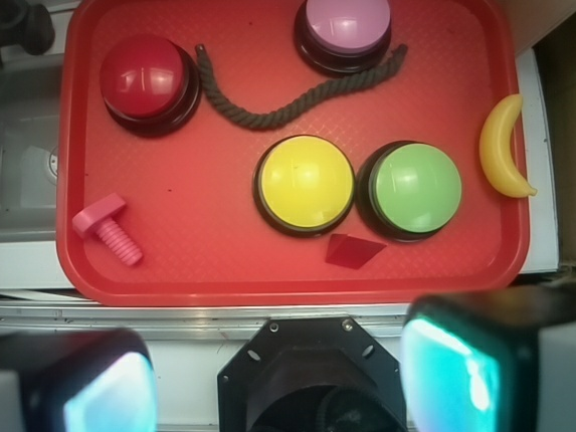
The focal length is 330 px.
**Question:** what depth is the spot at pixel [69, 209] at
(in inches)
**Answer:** It's roughly 10.7 in from the lens.

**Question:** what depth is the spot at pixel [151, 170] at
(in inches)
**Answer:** It's roughly 11.4 in from the lens.

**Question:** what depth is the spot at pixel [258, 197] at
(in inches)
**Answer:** It's roughly 10.8 in from the lens.

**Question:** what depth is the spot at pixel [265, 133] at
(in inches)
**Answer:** It's roughly 11.6 in from the lens.

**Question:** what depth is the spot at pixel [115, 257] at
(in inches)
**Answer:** It's roughly 11.1 in from the lens.

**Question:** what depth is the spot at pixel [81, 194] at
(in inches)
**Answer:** It's roughly 11.2 in from the lens.

